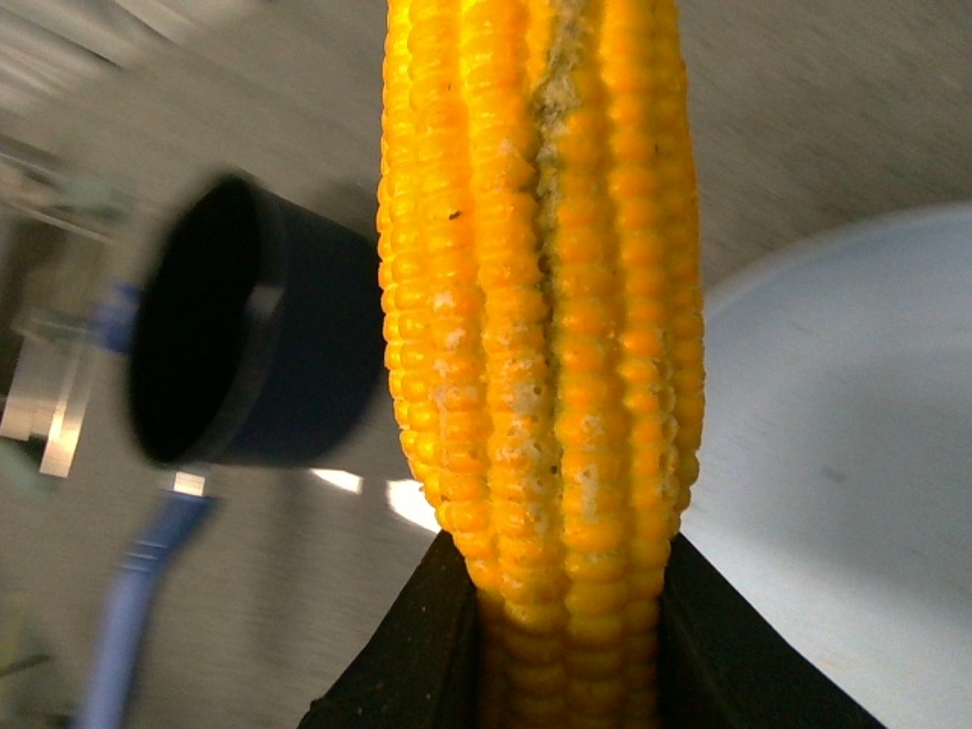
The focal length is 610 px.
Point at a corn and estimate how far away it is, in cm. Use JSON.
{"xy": [538, 216], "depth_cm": 7.2}
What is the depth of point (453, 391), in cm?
7.4
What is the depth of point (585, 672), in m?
0.07
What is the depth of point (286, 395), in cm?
29.8
